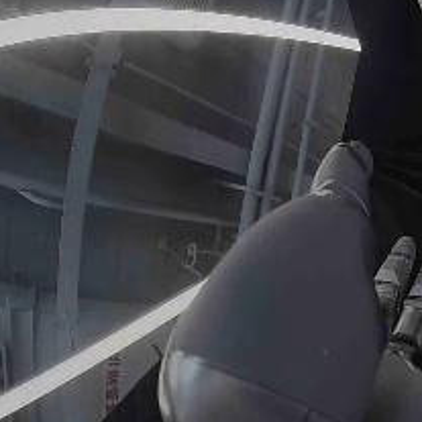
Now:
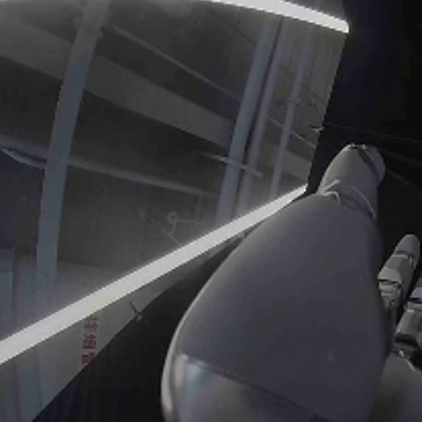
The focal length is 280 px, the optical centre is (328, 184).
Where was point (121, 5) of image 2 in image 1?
[131, 42]
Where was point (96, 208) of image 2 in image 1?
[116, 244]
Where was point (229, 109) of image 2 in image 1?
[244, 137]
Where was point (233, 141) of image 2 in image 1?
[250, 169]
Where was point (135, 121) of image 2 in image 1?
[151, 156]
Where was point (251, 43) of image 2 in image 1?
[263, 70]
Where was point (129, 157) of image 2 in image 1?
[146, 192]
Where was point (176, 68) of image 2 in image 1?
[189, 100]
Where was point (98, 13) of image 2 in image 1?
[109, 51]
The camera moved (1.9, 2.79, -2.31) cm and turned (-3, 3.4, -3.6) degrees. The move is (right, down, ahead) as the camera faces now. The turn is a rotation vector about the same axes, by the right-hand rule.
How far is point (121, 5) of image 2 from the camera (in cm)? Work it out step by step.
In image 1: (131, 42)
Lens distortion: too large to triangulate
Depth: about 156.4 cm
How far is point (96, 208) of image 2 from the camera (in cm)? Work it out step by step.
In image 1: (116, 244)
Lens distortion: too large to triangulate
Depth: about 184.5 cm
